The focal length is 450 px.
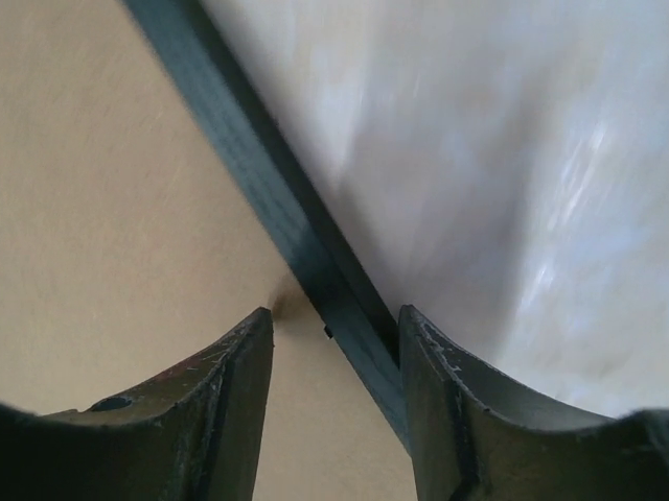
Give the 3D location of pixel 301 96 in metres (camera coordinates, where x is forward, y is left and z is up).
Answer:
(0.133, 0.010, 0.045)

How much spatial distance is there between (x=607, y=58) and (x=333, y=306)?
100mm

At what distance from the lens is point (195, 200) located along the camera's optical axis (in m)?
0.154

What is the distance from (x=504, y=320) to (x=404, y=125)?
0.068 m

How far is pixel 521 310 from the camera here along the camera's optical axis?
138 millimetres

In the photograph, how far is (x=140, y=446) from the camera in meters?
0.052

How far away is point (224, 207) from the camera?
0.152 meters

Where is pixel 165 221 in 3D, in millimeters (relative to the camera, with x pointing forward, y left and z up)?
(160, 59, 10)

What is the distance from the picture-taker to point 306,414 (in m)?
0.174

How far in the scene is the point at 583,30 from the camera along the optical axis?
4.22 inches

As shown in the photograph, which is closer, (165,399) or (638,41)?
(165,399)

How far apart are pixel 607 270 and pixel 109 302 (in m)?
0.178

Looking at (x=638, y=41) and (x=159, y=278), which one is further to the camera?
(x=159, y=278)

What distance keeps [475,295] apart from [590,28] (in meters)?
0.078

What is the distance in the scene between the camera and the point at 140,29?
13.1 cm

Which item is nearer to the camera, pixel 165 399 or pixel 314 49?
pixel 165 399

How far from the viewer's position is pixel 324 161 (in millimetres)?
138
